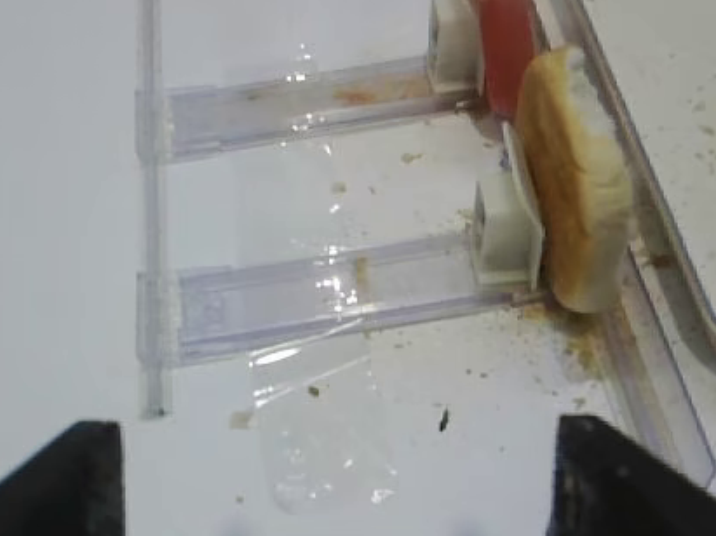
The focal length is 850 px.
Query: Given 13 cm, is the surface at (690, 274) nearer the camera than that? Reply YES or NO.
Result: NO.
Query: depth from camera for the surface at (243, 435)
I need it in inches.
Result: About 11.9 in from the camera.
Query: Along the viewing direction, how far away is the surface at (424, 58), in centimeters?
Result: That's 39.9 cm.
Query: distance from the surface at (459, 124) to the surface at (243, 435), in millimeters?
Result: The distance is about 167 mm.
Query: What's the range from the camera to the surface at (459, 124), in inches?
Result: It's about 14.8 in away.
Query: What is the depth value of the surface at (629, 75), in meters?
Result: Depth: 0.380 m.
